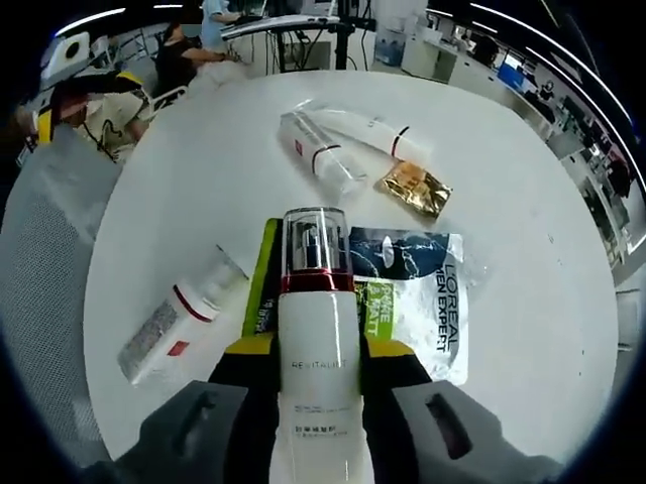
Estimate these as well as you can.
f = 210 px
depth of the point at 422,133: 0.241 metres
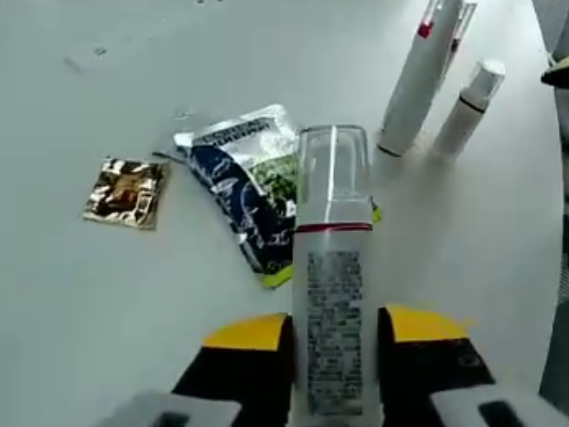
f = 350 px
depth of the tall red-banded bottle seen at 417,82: 0.232 metres
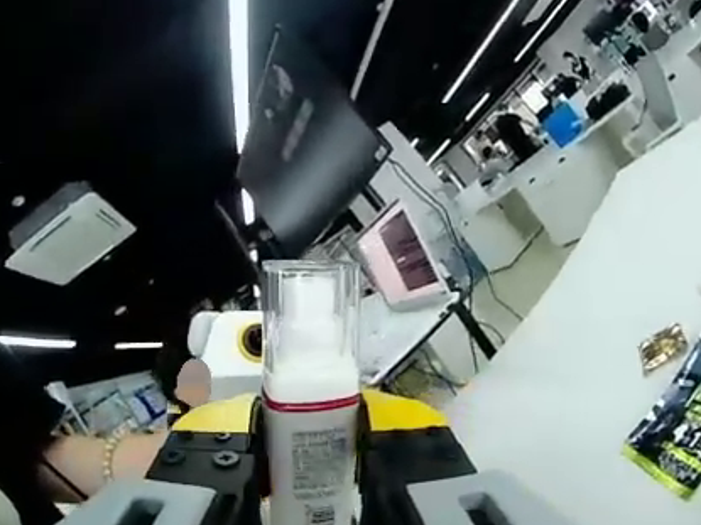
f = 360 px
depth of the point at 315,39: 2.597 metres
